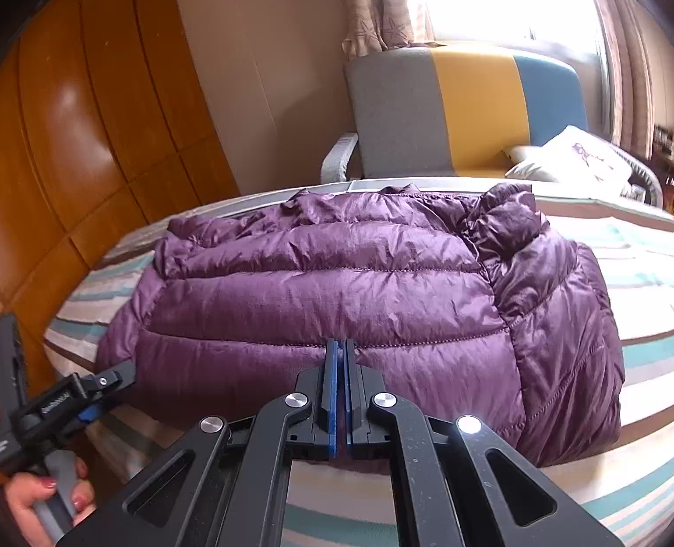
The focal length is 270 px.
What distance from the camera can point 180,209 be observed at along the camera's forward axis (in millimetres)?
1204

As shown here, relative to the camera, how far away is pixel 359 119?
0.943m

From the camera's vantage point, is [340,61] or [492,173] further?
[340,61]

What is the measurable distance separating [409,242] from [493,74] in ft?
3.517

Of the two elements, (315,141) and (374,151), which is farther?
(315,141)

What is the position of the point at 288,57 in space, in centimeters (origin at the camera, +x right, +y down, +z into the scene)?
(-25.1, -110.5, 103.3)

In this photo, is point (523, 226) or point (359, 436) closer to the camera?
point (359, 436)

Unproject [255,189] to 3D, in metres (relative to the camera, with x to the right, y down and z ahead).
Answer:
(-0.525, -0.545, 1.637)

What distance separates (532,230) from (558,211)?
0.656 feet

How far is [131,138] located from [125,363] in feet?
4.051

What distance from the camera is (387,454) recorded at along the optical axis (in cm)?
6.4

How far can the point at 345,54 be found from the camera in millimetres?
926

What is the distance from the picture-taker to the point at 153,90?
2.851 ft

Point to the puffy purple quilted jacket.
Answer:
(340, 295)

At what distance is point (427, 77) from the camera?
791 mm

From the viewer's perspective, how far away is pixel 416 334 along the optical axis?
0.476ft

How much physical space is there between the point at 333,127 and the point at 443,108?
0.617 metres

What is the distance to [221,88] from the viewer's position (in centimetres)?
119.2
